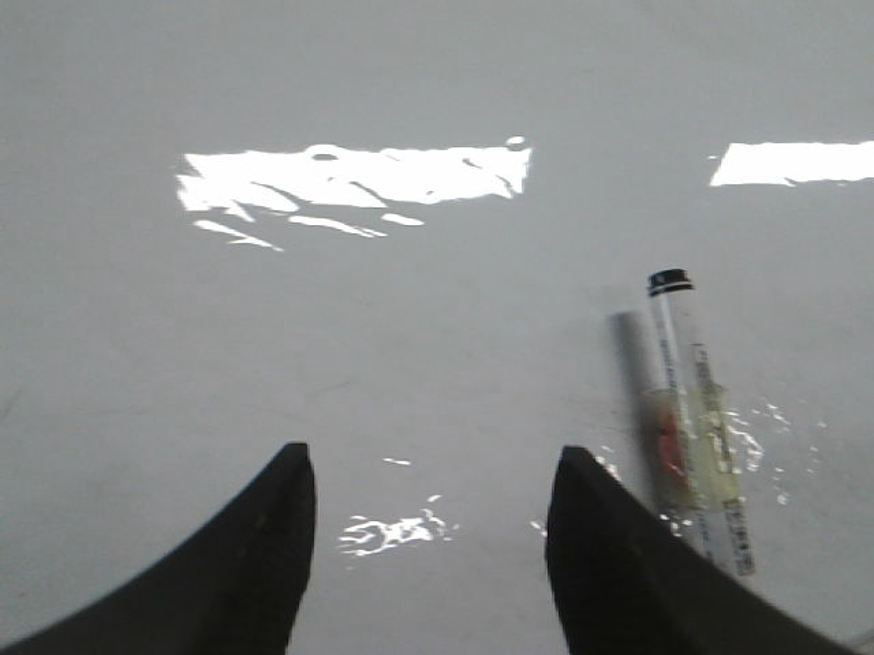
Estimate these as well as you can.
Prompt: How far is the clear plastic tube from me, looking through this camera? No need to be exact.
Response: About 235 mm.

